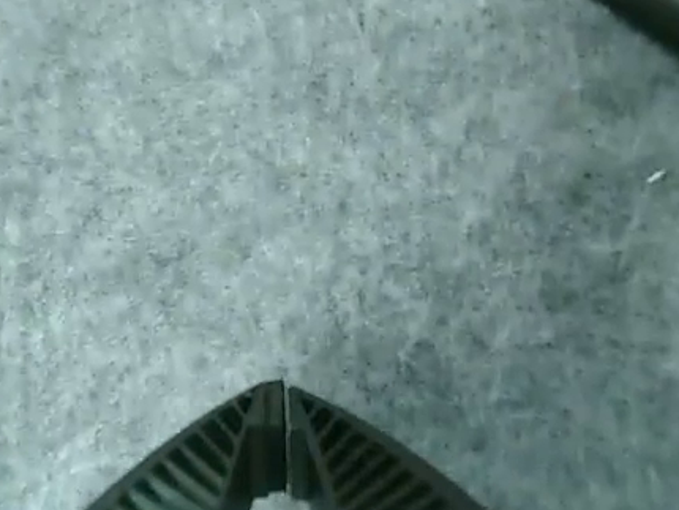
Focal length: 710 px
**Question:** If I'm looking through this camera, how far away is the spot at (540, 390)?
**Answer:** 146 millimeters

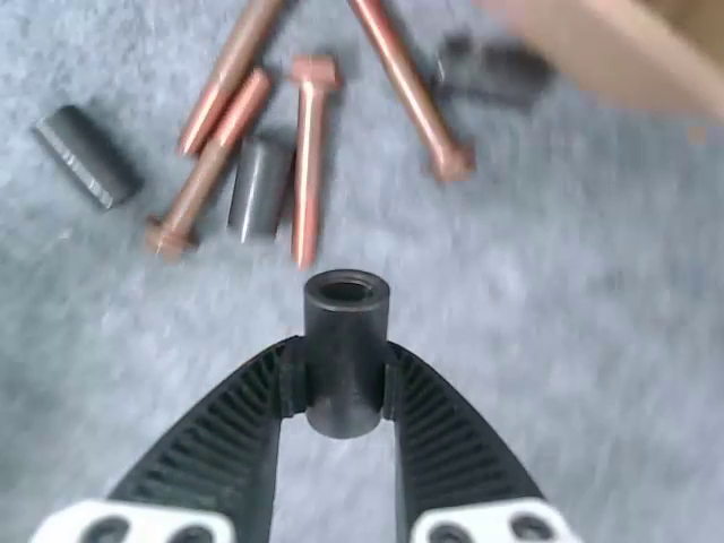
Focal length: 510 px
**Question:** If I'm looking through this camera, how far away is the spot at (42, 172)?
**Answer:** 186 millimeters

